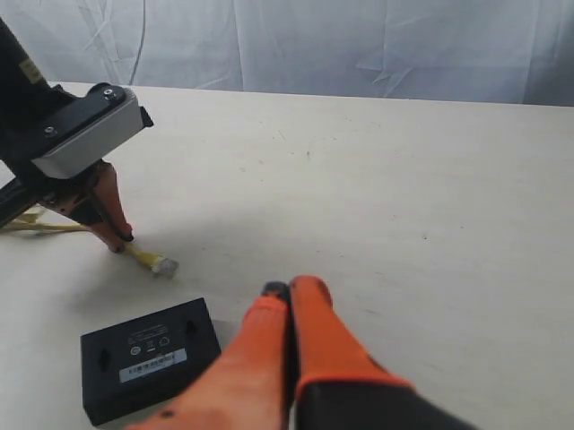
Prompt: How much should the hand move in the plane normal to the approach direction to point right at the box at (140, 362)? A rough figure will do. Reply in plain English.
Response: The gripper should go 0.09 m left and 0.12 m down.

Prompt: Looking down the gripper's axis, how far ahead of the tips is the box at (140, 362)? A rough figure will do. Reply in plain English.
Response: Still 0.13 m.

